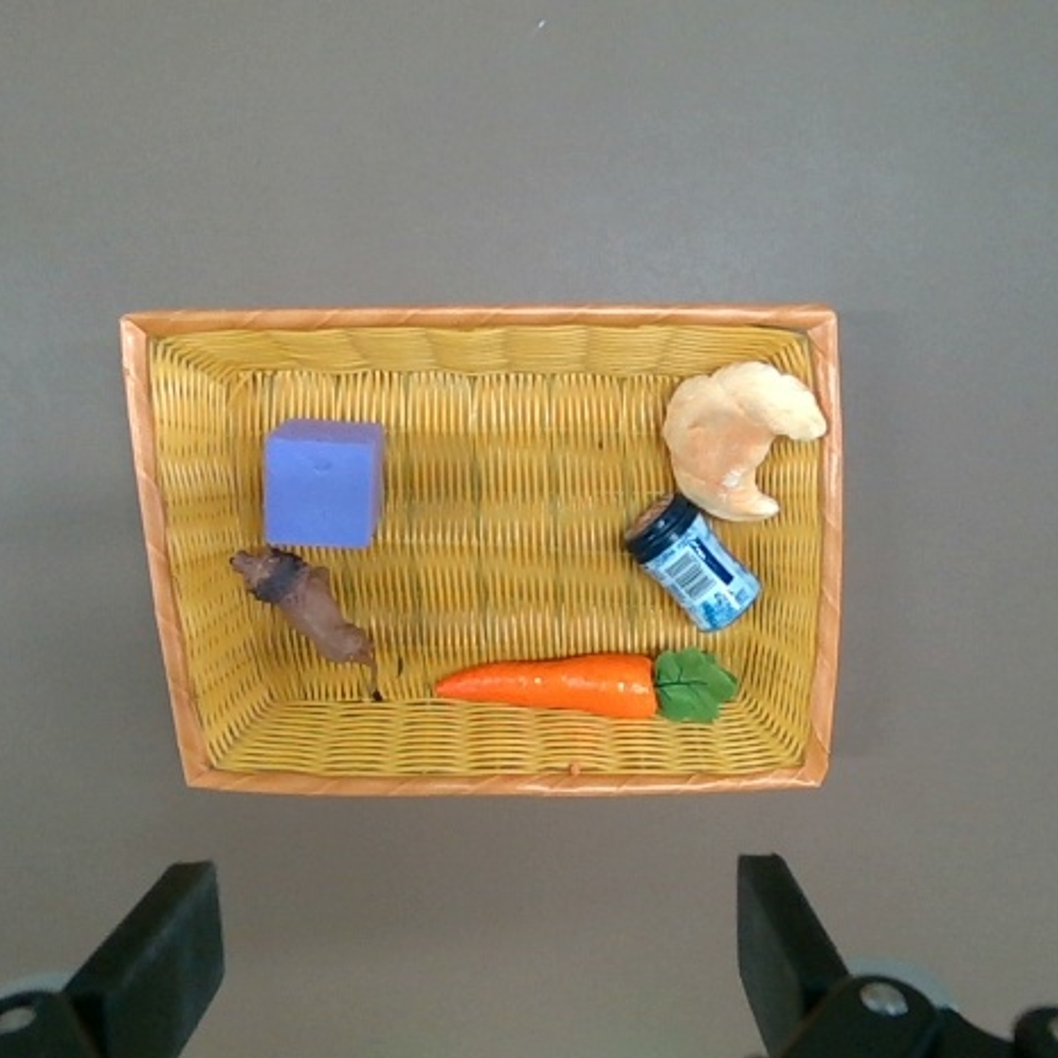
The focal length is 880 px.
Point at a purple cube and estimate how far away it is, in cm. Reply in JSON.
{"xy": [324, 465], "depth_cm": 49.5}
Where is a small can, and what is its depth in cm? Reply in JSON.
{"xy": [674, 544], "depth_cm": 51.9}
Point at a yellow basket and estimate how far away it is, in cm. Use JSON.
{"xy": [517, 410], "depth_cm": 54.2}
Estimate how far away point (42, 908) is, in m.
0.623
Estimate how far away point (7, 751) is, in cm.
60.0
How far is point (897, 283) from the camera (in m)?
0.534
